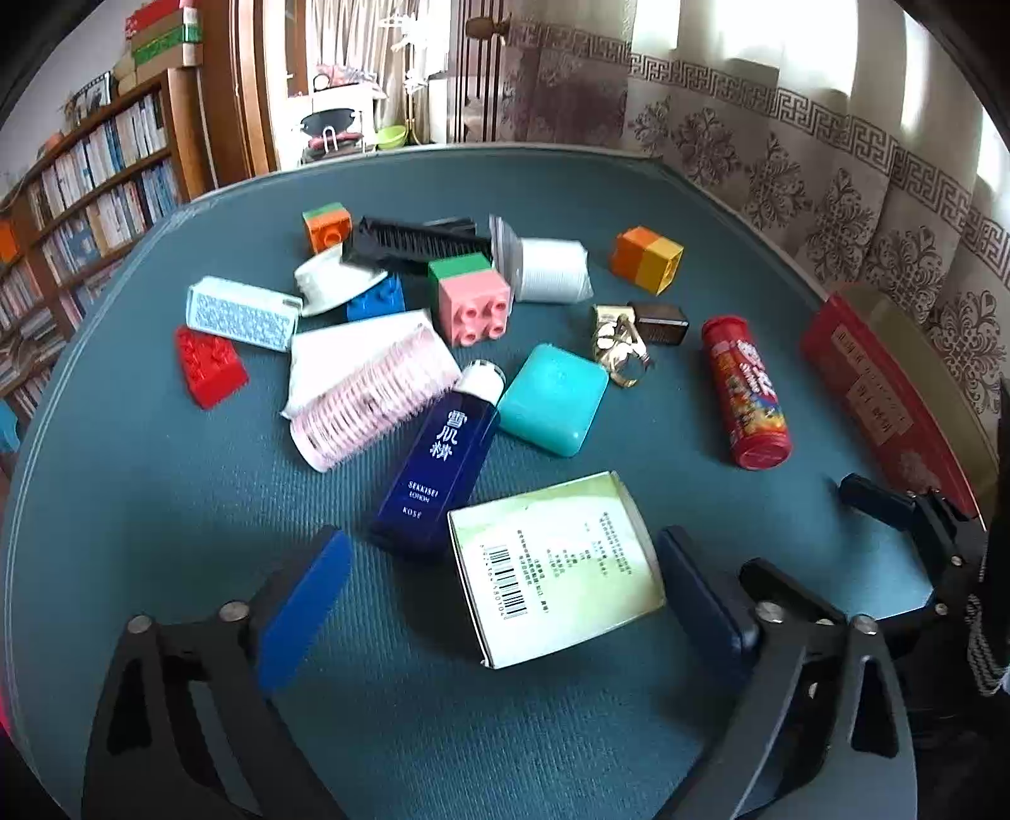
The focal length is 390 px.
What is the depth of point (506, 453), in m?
0.164
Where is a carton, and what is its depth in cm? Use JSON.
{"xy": [556, 568], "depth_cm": 9.6}
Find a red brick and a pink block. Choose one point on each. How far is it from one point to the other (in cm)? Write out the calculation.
Red brick: at (209, 366), depth ≈ 15.7 cm
Pink block: at (474, 303), depth ≈ 17.9 cm
Offset in the image plane ≈ 14.0 cm
Depth offset = 17.9 − 15.7 = 2.2 cm
Distance = √(offset in the image plane² + depth offset²) = √(14.0² + 2.2²) = 14.2 cm
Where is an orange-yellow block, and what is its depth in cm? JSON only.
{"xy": [647, 259], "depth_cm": 23.0}
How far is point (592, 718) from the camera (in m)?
0.101
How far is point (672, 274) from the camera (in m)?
0.249
